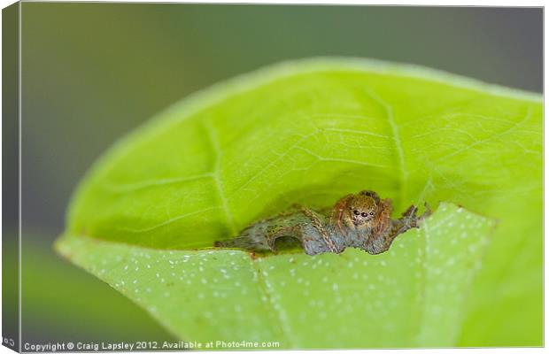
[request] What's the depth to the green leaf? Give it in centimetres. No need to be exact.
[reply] 8
